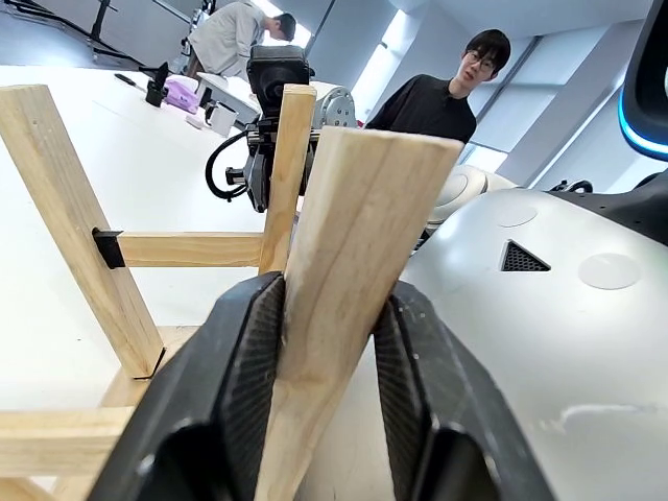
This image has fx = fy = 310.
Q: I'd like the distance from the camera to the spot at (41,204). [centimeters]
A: 16.0 cm
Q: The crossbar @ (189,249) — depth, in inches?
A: 8.1 in
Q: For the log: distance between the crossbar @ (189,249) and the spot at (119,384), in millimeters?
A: 152 mm
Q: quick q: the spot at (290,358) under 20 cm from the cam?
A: Yes
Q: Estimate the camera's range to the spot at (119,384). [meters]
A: 0.267 m
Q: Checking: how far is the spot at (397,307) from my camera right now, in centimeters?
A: 7.8 cm
